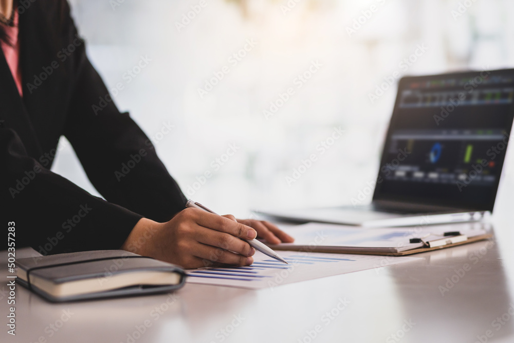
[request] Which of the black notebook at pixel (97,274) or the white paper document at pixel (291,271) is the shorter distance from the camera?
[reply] black notebook
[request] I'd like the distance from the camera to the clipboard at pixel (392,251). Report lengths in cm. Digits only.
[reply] 93.4
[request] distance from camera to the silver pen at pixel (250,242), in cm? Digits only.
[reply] 88.3
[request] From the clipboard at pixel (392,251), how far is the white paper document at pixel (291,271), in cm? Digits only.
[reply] 16.1
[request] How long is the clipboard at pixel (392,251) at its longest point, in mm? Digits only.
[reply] 300
